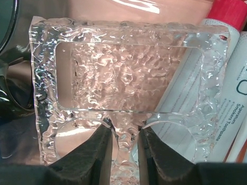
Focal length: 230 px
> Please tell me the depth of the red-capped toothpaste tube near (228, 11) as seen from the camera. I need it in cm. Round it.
about 16 cm
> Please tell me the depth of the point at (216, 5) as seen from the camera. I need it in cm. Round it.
about 16 cm
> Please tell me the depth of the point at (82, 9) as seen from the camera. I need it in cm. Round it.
about 19 cm
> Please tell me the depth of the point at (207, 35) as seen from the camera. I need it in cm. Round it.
about 13 cm
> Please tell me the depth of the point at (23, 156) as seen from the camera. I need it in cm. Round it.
about 17 cm
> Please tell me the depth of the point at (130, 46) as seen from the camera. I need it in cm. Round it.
about 13 cm
